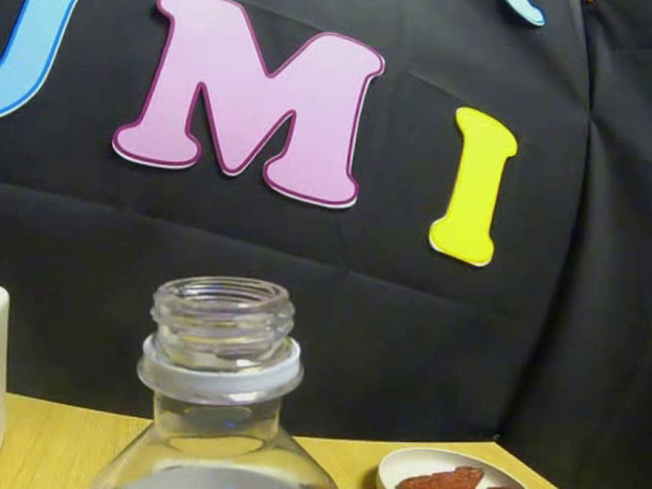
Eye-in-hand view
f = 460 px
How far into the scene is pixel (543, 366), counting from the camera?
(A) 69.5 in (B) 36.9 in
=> (B) 36.9 in
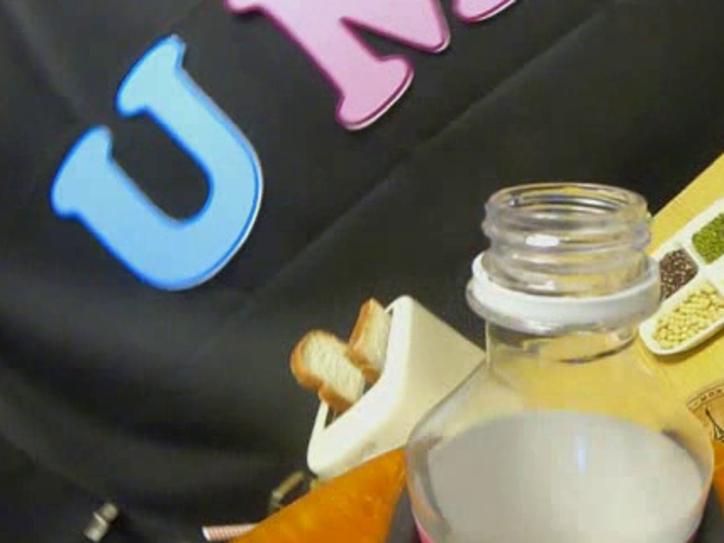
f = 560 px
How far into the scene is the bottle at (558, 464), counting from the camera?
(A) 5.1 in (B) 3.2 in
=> (B) 3.2 in
